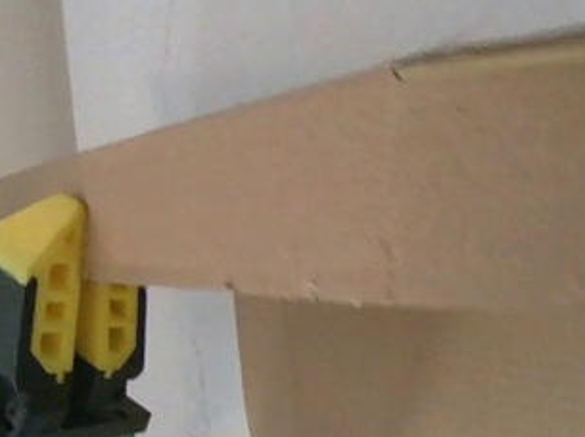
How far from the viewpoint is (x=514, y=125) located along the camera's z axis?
5.29 inches

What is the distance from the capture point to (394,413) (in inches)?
15.68

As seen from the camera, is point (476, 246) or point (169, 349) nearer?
point (476, 246)

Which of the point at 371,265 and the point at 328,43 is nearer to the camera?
the point at 371,265

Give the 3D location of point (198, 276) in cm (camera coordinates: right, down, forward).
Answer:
(-2.7, 1.7, 21.4)

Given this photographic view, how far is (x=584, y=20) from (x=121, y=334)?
8.39 inches

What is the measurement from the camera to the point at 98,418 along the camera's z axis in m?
0.284

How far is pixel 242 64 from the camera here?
47.3cm

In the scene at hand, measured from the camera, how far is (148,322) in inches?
25.04

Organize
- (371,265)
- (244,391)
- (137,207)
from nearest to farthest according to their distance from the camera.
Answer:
(371,265) < (137,207) < (244,391)

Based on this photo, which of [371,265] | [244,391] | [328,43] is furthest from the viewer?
[244,391]

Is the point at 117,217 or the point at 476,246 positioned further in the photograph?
the point at 117,217

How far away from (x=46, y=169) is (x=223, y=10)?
8.42 inches

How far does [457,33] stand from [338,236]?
0.659 ft

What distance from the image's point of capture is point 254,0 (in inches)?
17.92

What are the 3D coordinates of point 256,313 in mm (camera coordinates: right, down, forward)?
(-24, 63, 496)

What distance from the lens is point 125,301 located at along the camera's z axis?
0.948 ft

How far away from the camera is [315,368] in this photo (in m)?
0.450

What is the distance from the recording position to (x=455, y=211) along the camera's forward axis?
14.3 cm

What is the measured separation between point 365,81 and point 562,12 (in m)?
0.169

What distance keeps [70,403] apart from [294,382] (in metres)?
0.210

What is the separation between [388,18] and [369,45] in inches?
0.72

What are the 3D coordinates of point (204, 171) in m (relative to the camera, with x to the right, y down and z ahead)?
(-0.025, -0.013, 0.212)
